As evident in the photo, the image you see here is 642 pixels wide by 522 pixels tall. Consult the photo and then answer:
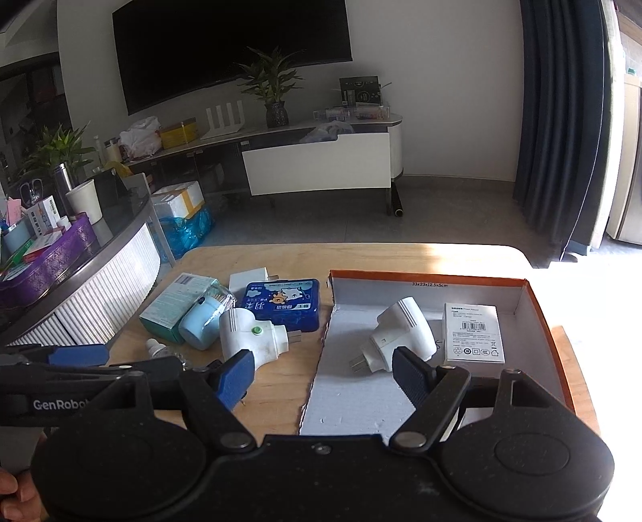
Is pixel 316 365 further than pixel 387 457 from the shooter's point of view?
Yes

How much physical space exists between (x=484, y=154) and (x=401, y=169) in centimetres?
51.7

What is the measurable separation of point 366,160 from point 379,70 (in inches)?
22.35

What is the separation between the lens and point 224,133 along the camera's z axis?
1335mm

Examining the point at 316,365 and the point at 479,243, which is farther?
the point at 479,243

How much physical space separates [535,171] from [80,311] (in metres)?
1.665

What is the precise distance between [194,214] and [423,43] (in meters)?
1.367

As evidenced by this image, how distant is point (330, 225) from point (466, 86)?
0.990 metres

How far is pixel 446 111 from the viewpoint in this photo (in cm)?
123.0

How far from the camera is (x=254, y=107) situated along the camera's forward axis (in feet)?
4.367

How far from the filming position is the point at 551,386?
0.192m

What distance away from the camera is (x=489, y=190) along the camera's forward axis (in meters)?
1.438

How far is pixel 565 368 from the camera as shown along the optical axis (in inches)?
8.97

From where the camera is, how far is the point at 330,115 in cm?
115.8

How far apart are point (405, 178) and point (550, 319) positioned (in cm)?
138.2

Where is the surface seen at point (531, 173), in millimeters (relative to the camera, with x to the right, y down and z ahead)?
(972, -504, 1081)

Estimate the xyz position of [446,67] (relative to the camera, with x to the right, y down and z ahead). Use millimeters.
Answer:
(591, -1029, 1075)

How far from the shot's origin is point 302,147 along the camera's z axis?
1.067 metres

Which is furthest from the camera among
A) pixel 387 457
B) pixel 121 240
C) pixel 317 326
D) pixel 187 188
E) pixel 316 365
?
pixel 187 188

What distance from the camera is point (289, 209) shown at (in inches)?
58.41

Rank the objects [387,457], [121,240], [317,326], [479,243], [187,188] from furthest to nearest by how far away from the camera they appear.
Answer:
[187,188] → [479,243] → [121,240] → [317,326] → [387,457]

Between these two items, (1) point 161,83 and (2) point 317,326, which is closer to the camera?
(2) point 317,326

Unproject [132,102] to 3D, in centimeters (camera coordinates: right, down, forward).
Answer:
(-117.0, -110.0, 130.9)
